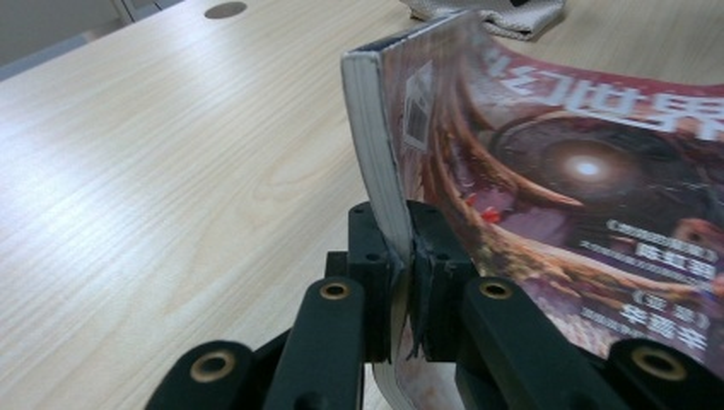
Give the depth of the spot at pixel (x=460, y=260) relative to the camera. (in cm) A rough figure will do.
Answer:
Around 7 cm.
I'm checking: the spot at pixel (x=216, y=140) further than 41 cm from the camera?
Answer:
No.
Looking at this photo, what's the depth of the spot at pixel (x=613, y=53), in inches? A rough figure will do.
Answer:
Its depth is about 11 in.
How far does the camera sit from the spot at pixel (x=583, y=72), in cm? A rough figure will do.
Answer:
Looks like 26 cm.
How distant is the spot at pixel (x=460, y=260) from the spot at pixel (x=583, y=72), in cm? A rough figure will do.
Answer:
Just about 26 cm.
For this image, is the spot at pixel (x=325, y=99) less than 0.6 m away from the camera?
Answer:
Yes.
